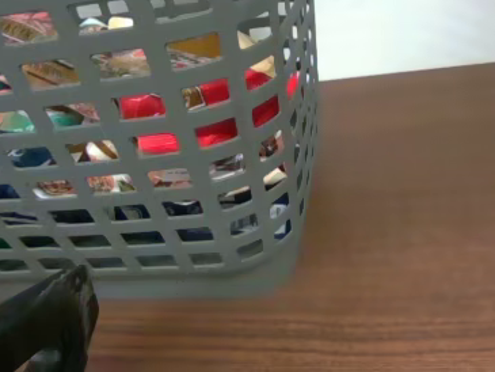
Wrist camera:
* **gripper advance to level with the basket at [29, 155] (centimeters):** 13.9
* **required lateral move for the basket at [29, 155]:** left
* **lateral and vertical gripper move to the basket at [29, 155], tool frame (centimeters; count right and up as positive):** -15.8, -4.3
